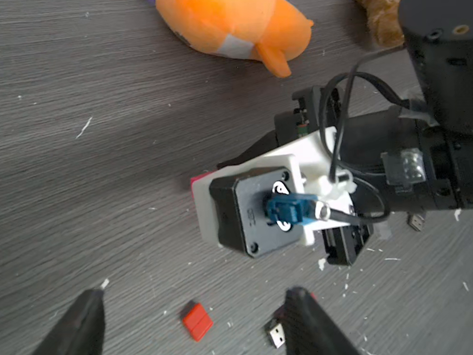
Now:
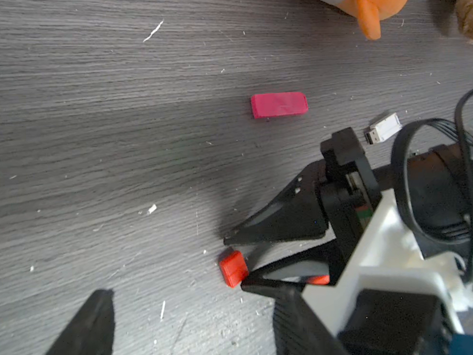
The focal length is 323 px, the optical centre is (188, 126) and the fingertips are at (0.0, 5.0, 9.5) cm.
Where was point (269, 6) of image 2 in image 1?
[189, 76]
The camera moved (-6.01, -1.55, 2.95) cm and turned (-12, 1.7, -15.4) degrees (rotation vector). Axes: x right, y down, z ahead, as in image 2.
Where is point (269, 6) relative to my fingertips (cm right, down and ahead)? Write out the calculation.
Match in image 1: (189, 76)
Lens distortion: small
Corrected for the turn = (189, 76) rotated by (12, -1.7, 15.4) degrees = (203, 5)
Parallax in x = 203 - 269 = -66 px
Pixels from centre = 203 - 188 = 15 px
Depth = (focal length * move right - pixels from centre * move ahead) / parallax = (323 * (-6.01) - 15 * 2.95) / (-66) = (-1941.23 - 44.25) / (-66) = -1985.48 / (-66) = 30.1 cm
Right of the camera ≈ 7.5 cm
Down from the camera ≈ -10.5 cm
From the fingertips = (right, down, depth) - fingertips = (7.5, -10.5, 30.1) - (0.0, 5.0, 9.5) = (7.5, -15.5, 20.6) cm
If I closed now, would that point be between the fingertips? no
